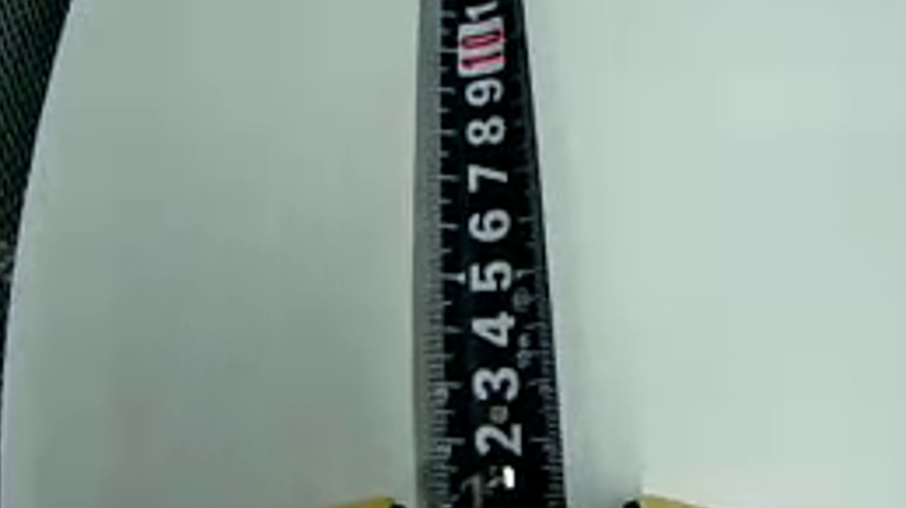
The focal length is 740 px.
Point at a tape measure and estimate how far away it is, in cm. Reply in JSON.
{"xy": [494, 485], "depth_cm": 12.0}
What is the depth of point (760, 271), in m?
0.148
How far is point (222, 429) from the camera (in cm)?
13.9
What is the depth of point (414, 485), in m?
0.133
